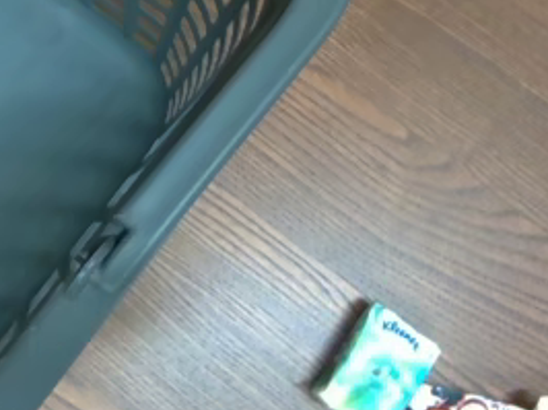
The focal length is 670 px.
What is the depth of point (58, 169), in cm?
44.7
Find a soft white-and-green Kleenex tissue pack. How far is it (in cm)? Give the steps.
Pixel: (388, 355)
Edge pixels: (345, 347), (411, 396)
Apparent size = √((411 - 345)² + (396 - 347)²) = 82 px
Actual size ≈ 5.4 cm
Depth = focal length · actual size / apparent size = 670 · 5.4 / 82 = 44.1 cm
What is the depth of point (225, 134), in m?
0.197
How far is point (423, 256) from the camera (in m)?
0.489
